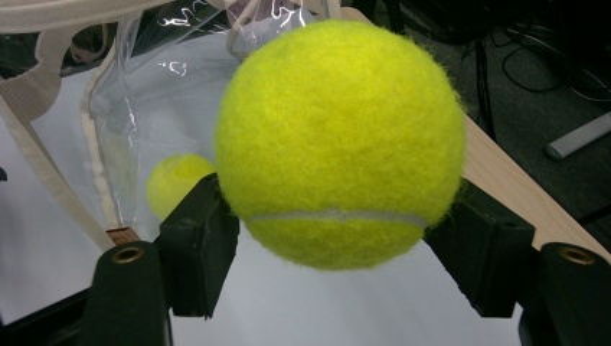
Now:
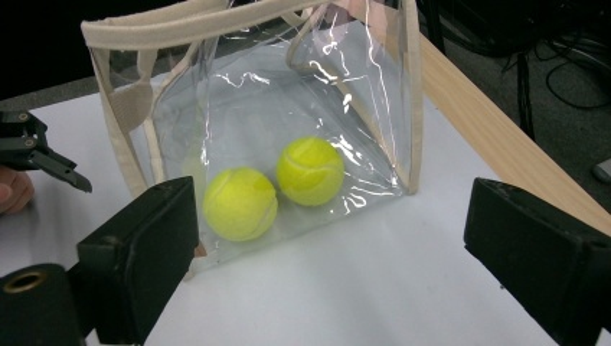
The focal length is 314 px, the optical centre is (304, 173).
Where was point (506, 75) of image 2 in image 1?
[465, 62]
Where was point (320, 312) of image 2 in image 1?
[262, 293]
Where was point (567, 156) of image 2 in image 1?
[522, 137]
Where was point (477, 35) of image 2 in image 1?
[437, 23]
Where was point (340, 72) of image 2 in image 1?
hidden
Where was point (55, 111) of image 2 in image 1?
out of view
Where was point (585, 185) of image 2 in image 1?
[539, 163]
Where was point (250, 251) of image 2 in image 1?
hidden
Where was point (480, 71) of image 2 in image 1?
[441, 58]
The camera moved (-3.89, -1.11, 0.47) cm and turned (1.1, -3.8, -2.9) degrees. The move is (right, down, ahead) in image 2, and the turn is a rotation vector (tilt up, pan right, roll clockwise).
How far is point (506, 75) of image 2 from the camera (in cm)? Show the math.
Match in image 1: (465, 62)
Lens distortion: small
With the camera's turn undone = (465, 62) rotated by (-1.1, 3.8, 2.9) degrees = (497, 74)
Shift in x = 497 - 506 = -9 px, too small to triangulate
Estimated depth ~ 135.6 cm
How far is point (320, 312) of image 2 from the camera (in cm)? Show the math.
Match in image 1: (262, 293)
Lens distortion: small
With the camera's turn undone = (262, 293) rotated by (-1.1, 3.8, 2.9) degrees = (277, 297)
Shift in x = 277 - 320 = -43 px
Pixels from centre = 277 - 304 = -27 px
Depth = (focal length * move right - pixels from centre * move ahead) / shift = (314 * (-3.89) - (-27) * 0.47) / (-43) = (-1221.46 - (-12.69)) / (-43) = -1208.77 / (-43) = 28.1 cm
